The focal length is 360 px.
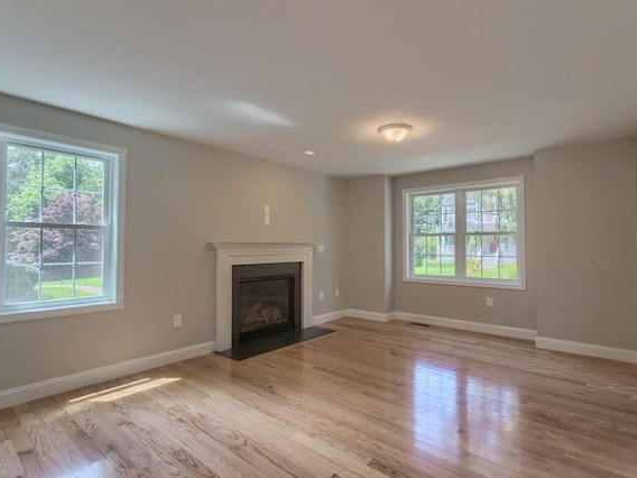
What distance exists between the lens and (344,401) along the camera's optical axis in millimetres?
2823

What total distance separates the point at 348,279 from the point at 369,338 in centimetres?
156

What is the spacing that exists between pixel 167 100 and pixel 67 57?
0.71 metres

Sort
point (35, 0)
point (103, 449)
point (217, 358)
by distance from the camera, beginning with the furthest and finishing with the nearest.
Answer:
point (217, 358) → point (103, 449) → point (35, 0)

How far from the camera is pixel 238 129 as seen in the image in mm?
3597

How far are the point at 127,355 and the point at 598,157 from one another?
5.30 metres

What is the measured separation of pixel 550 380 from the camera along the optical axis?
3153 mm

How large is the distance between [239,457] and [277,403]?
717mm

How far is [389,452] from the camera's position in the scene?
211cm

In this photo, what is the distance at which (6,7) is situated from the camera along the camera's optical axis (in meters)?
1.84

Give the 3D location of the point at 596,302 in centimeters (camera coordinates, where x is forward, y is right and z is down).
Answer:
(380, 304, 69)

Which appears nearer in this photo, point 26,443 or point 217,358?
point 26,443

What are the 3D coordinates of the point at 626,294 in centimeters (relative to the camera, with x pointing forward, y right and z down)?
(364, 324, 58)

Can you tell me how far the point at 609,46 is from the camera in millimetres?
2032

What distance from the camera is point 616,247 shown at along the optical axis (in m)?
3.69

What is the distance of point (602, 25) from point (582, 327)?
3.27 metres

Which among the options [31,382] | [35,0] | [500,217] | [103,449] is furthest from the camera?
[500,217]

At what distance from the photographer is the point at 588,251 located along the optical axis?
3850mm

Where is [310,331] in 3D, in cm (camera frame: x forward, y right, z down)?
(505, -11, 131)

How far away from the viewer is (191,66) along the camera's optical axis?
2363 mm

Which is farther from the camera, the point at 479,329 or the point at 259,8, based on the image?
the point at 479,329

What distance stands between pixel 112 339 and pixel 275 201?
2512mm

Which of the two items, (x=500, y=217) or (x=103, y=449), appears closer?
(x=103, y=449)
